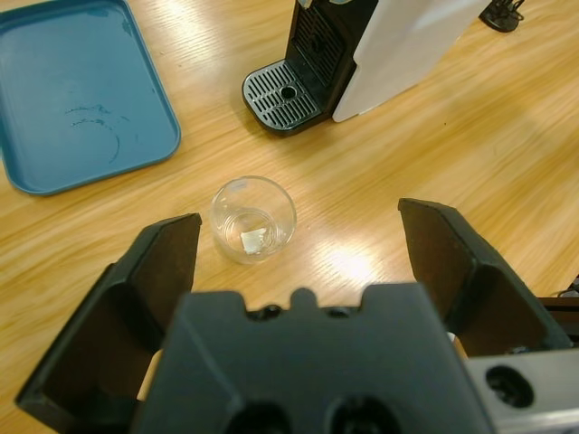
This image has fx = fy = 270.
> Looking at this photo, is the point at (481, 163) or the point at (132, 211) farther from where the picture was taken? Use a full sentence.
Of the pair the point at (481, 163) and the point at (132, 211), the one farther out is the point at (481, 163).
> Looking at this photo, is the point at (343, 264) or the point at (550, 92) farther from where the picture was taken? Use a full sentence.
Of the pair the point at (343, 264) and the point at (550, 92), the one farther out is the point at (550, 92).
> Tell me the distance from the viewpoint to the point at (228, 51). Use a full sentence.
From the look of it, the point at (228, 51) is 347 mm from the camera.
